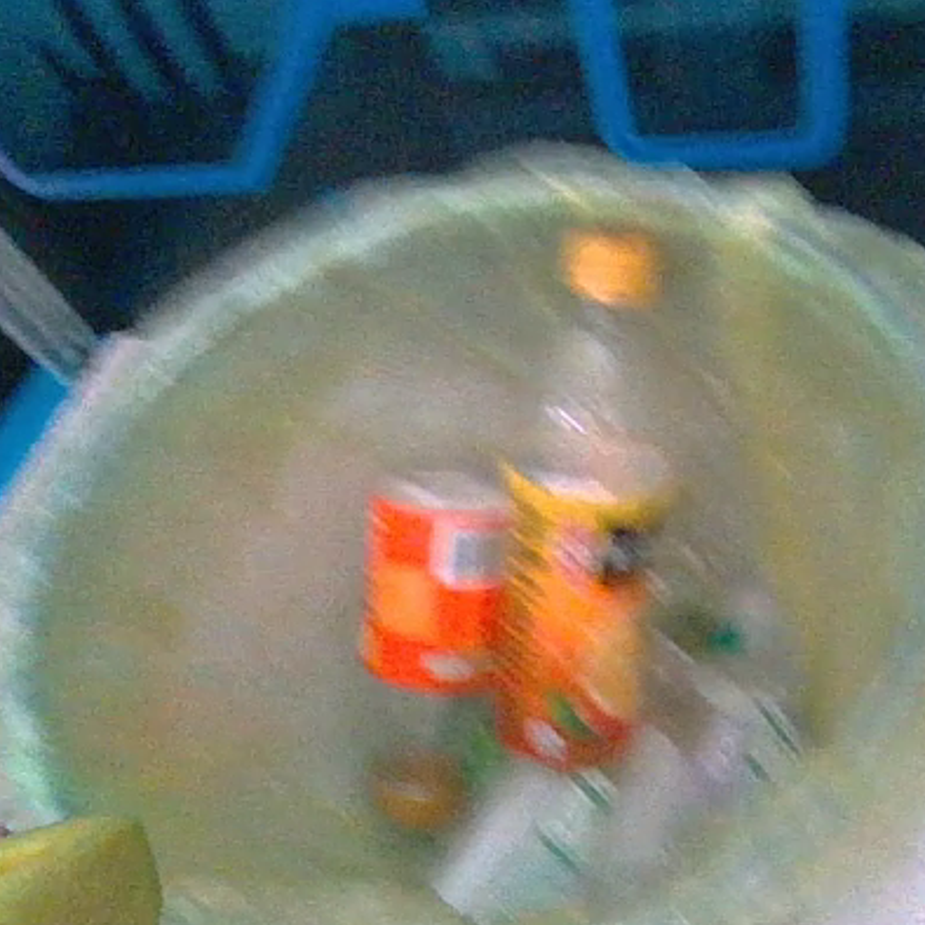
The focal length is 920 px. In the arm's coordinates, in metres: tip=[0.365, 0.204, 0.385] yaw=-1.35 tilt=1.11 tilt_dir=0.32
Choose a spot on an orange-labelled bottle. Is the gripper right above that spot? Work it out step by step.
Orange-labelled bottle: at (571, 616)
Where the gripper would land: below the image
Offset right in the image ≈ -0.051 m
Offset up in the image ≈ 0.148 m
Image right, in the arm's axes = (cos(yaw), sin(yaw)) = (cos(-1.35), sin(-1.35)) = (0.219, -0.976)
Image up, in the arm's axes = (-sin(yaw), cos(yaw)) = (0.976, 0.219)
Move = offset right × image right + offset up × image up = -0.051 × (0.219, -0.976) + 0.148 × (0.976, 0.219) = (0.133, 0.082) m
Target = tip + move = (0.365, 0.204) + (0.133, 0.082) = (0.498, 0.286) m
Distance to move = √(0.133² + 0.082²) = 0.156 m
Lined up (within 0.02 m)? 0.156 ≥ 0.02, so no
